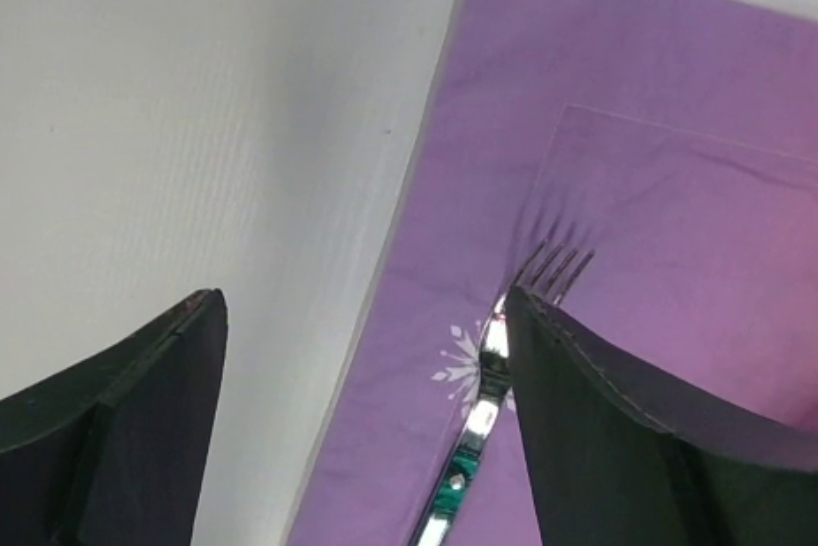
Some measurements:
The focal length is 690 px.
Measured against the claw, the purple-pink placemat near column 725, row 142 lies right.
For the fingertips to be even with the purple-pink placemat, the arm must advance 10.9 centimeters.
